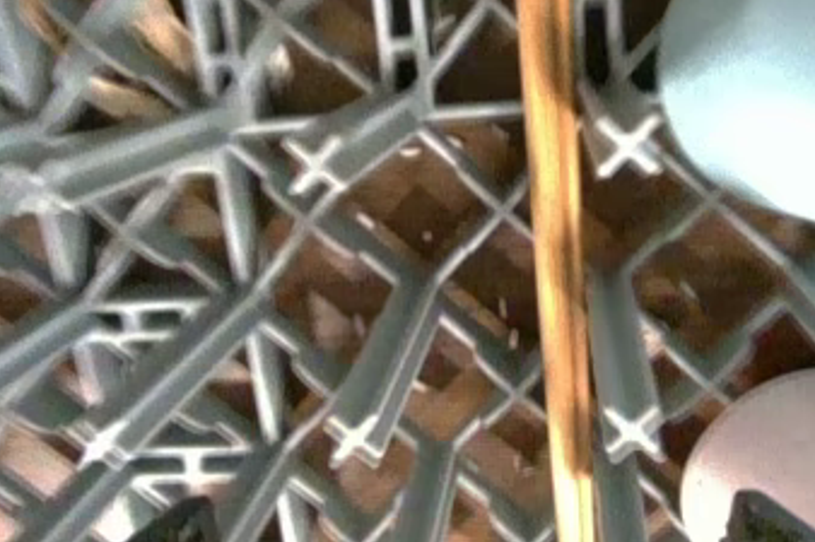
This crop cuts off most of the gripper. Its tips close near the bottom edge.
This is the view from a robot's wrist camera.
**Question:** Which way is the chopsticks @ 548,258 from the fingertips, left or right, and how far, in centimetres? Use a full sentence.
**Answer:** Compared with the fingertips, the chopsticks @ 548,258 sits off to the side by 1.9 cm right.

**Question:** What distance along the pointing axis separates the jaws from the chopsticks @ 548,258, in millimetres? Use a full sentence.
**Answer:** The forward distance from the fingertips along the gripper's axis to the chopsticks @ 548,258 is 118 mm.

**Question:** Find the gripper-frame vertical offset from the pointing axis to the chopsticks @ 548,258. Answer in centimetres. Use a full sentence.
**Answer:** The TCP, moving up or down in the end effector's frame to center on the chopsticks @ 548,258, needs to go 2.0 cm down.

